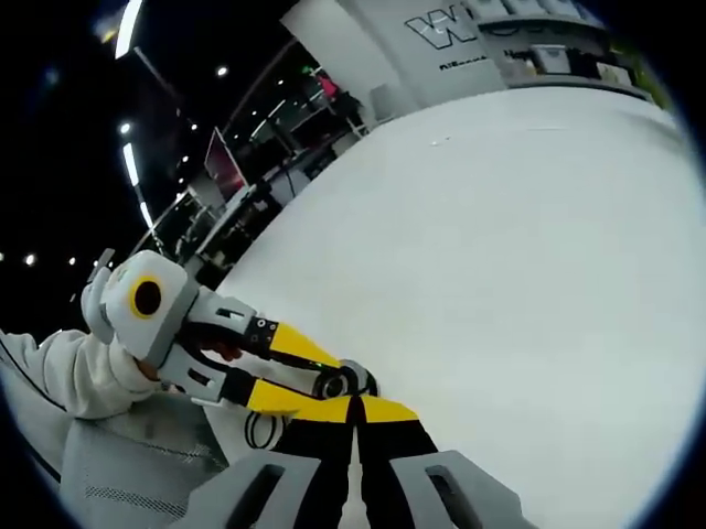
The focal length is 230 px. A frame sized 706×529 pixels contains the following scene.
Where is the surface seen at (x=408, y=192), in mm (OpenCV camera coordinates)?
(72, -124, 301)

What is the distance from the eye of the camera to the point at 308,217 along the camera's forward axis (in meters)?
0.463

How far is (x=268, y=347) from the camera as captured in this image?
5.25 inches

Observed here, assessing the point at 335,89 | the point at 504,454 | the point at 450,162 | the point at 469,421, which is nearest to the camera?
the point at 504,454

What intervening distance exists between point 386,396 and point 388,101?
97.44 inches

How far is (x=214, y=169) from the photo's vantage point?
69.1 cm

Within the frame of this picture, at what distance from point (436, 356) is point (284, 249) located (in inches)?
13.69

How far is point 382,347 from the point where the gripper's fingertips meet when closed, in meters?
0.043

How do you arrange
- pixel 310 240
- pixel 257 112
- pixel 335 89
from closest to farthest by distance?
pixel 310 240 → pixel 335 89 → pixel 257 112

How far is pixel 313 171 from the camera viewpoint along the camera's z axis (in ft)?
6.763

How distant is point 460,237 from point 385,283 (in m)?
0.080

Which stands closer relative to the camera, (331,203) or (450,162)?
(450,162)

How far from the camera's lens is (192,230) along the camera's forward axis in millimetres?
3244

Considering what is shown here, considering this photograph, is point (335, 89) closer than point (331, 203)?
No

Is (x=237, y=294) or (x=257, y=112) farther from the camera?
(x=257, y=112)

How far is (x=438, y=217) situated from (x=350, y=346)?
15.7 centimetres

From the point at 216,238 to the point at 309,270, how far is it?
44.6 centimetres

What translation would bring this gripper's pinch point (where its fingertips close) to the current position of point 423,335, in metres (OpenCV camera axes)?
(0.041, -0.025, 0.026)

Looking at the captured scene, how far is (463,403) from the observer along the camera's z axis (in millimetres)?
106

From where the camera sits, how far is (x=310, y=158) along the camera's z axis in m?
2.000

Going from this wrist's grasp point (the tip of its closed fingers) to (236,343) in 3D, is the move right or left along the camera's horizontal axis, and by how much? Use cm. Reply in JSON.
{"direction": "left", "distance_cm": 9.0}

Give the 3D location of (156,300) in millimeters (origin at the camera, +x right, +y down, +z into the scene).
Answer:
(-125, 12, 106)

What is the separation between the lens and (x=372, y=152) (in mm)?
579

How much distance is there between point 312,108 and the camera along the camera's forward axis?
2.620m

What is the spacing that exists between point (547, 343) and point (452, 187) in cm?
21.5

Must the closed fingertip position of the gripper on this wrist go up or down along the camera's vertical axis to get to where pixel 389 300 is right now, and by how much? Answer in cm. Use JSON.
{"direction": "up", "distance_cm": 4.6}

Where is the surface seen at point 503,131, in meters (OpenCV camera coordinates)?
(0.261, -0.266, 0.289)
